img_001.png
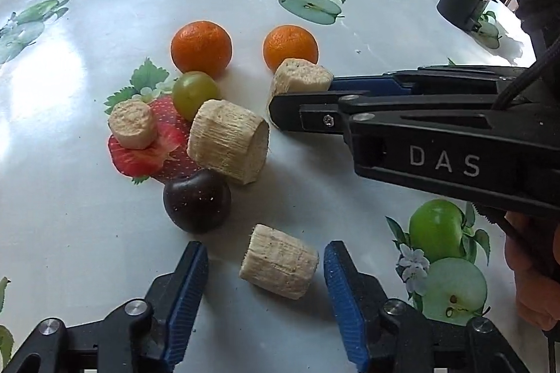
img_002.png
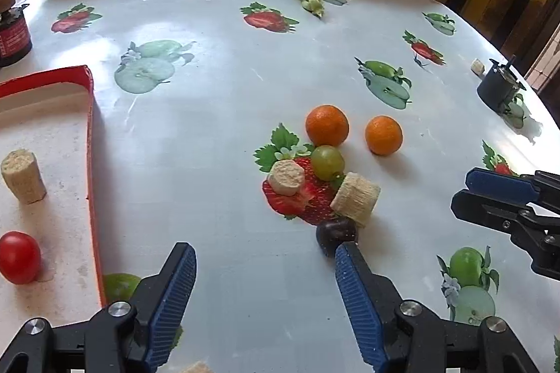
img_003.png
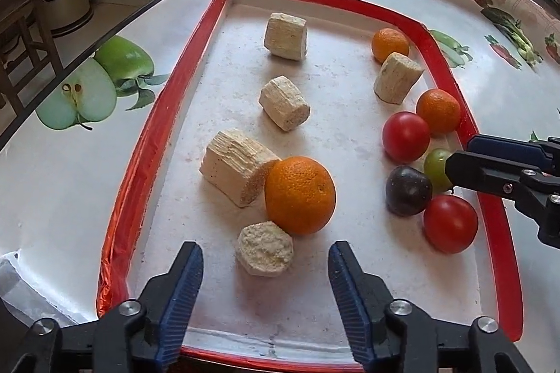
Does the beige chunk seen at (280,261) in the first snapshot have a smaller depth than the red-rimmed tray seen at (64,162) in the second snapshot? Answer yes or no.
Yes
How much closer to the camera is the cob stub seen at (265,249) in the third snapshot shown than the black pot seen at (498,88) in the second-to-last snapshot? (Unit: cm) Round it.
23
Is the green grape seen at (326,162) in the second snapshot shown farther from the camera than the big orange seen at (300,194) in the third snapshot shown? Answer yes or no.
Yes
